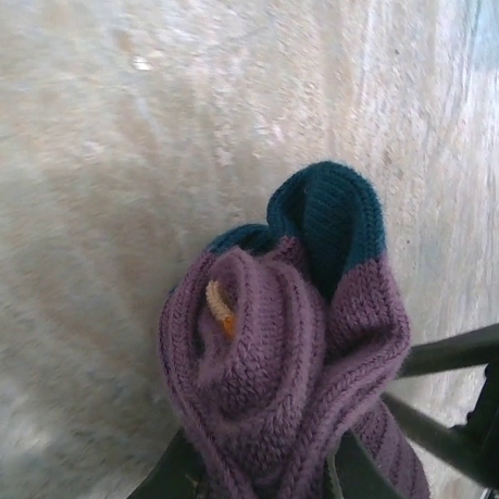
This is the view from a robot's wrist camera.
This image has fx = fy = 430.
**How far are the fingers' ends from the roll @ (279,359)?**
around 0.03 m

